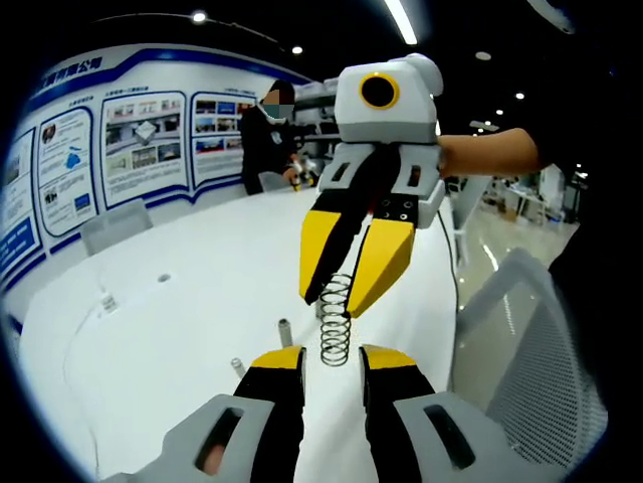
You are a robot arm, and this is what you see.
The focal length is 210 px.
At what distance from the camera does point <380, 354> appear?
8.7 cm

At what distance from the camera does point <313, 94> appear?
213.6 cm

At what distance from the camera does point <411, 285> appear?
41.4 cm

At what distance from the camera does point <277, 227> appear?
73.0 cm

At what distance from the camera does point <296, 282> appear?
42.8 cm

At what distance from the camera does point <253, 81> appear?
203.0 cm

